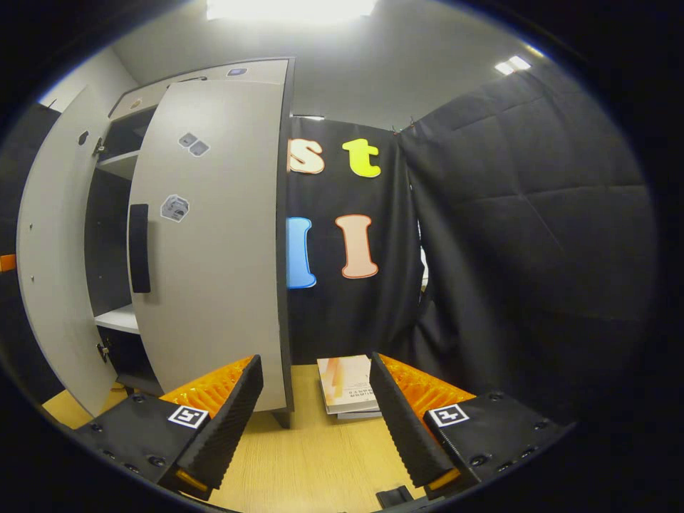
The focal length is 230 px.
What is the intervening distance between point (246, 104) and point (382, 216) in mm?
857

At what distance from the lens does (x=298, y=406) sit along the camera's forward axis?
0.565 metres

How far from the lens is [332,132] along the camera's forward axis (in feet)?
3.564

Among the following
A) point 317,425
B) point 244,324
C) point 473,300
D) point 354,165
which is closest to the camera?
point 244,324

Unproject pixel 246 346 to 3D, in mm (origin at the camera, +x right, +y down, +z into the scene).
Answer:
(-181, 198, 379)

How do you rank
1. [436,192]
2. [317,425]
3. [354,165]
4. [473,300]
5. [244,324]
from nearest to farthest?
[244,324], [317,425], [473,300], [436,192], [354,165]

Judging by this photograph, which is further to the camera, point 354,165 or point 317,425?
point 354,165

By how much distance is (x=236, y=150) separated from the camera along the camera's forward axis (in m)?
0.357

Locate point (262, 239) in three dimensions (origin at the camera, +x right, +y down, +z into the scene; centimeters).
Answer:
(-14.0, -3.4, 38.6)

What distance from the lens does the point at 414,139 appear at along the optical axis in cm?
105.5

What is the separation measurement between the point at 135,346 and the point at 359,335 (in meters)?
0.938

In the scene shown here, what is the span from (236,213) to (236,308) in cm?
19.6

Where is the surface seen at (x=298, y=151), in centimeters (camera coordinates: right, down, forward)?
(-19.6, -58.5, 99.1)

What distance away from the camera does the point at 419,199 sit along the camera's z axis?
3.546 ft

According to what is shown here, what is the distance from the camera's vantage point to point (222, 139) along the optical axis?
0.345 m

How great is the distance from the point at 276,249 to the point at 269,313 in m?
0.136

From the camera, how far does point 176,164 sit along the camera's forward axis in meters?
0.316

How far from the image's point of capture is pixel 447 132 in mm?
819

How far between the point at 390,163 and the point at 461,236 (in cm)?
62.9

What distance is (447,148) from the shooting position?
83.4 centimetres

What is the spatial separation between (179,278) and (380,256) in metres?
0.877

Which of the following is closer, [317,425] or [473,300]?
[317,425]
